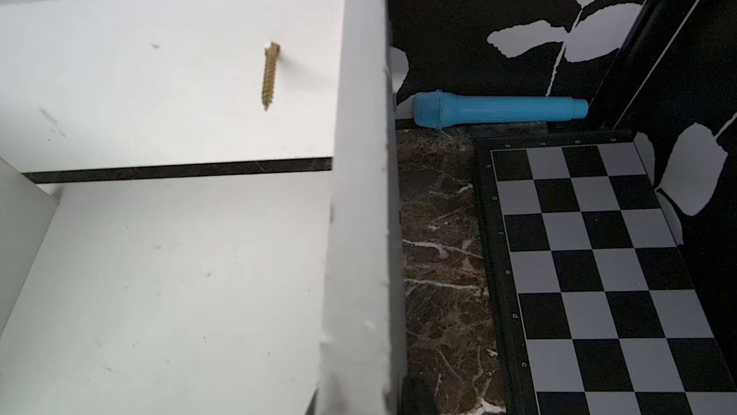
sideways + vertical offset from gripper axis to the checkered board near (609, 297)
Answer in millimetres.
The gripper should go 222 mm right and 166 mm down.
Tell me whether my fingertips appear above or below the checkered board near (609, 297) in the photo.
In the photo, the fingertips are below the checkered board near (609, 297).
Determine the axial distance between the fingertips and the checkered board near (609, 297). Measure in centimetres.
Roughly 21.0 cm.
